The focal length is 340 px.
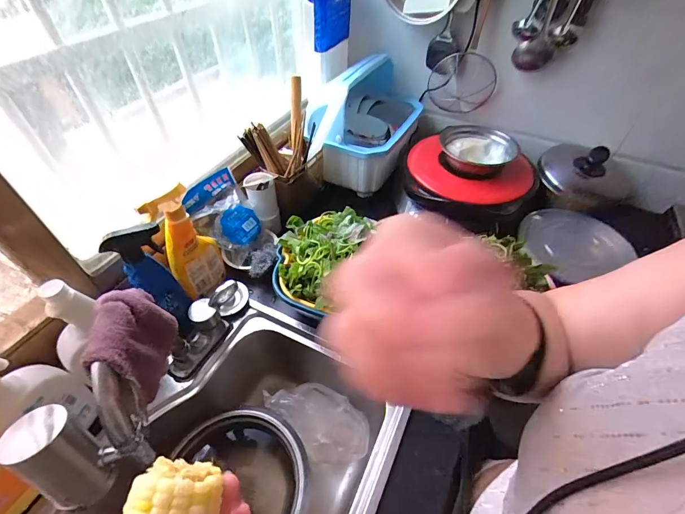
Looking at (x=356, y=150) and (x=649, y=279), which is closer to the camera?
(x=649, y=279)

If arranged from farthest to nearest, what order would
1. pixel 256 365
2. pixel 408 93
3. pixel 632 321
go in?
pixel 408 93 > pixel 256 365 > pixel 632 321

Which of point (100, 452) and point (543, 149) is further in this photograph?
point (543, 149)

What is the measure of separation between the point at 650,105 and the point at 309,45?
2.750 feet

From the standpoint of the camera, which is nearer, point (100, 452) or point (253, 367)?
point (100, 452)

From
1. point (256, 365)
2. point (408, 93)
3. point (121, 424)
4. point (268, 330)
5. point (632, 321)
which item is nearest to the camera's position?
point (632, 321)

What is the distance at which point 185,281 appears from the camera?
25.64 inches

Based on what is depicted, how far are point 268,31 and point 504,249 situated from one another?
780mm

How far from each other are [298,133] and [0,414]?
2.150ft

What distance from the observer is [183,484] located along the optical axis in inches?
7.76

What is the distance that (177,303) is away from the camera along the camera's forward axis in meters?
0.601

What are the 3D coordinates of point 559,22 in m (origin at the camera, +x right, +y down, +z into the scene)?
(0.474, -0.510, 0.746)

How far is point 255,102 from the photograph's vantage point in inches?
43.23

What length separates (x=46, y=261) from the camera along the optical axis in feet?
1.545

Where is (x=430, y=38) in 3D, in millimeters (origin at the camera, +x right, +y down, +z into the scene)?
(224, -554, 869)

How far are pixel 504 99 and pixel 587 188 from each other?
0.317 m

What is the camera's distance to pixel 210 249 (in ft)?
2.167

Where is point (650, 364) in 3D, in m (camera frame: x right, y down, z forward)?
(0.185, 0.064, 0.205)

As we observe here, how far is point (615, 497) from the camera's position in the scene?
0.627ft

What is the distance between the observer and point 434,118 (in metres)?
0.992

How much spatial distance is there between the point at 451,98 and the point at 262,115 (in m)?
0.618

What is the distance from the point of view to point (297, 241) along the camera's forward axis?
664 millimetres

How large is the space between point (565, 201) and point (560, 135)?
284 mm
